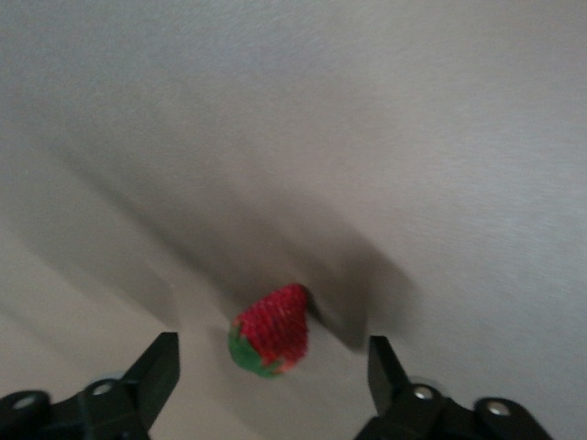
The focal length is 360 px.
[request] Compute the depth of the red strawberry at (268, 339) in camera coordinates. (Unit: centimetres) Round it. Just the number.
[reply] 13
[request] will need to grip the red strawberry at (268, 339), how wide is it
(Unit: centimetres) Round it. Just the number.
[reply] 3
